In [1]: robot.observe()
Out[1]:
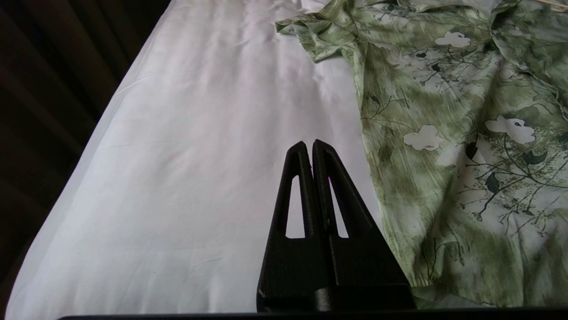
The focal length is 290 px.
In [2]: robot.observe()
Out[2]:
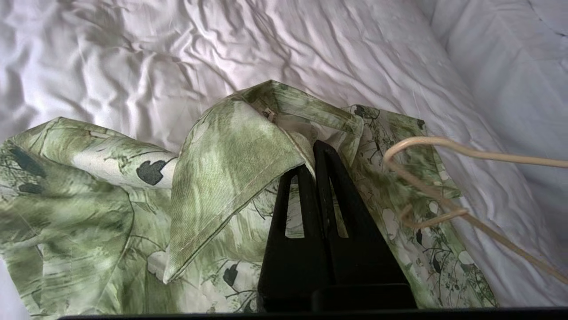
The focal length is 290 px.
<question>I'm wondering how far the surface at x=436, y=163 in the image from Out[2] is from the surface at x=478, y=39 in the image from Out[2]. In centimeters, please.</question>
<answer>85.2 cm</answer>
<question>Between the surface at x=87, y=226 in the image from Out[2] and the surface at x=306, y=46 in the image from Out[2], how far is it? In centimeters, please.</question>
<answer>42.7 cm</answer>
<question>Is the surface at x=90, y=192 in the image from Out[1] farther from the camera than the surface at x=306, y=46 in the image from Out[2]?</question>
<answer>no</answer>
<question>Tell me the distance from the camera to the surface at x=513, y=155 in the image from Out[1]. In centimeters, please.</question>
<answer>32.0 cm</answer>
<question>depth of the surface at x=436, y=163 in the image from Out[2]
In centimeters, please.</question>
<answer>48.6 cm</answer>
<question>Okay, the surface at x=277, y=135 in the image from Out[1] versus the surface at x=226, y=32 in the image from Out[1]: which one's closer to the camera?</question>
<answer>the surface at x=277, y=135 in the image from Out[1]</answer>
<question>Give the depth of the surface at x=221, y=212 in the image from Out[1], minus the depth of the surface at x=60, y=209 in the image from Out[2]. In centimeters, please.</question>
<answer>6.9 cm</answer>
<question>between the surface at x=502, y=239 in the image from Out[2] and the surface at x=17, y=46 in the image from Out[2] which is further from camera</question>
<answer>the surface at x=502, y=239 in the image from Out[2]</answer>
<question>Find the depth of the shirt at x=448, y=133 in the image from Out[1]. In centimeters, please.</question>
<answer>34.1 cm</answer>
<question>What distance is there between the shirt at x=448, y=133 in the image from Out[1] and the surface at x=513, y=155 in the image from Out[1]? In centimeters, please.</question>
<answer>7.1 cm</answer>
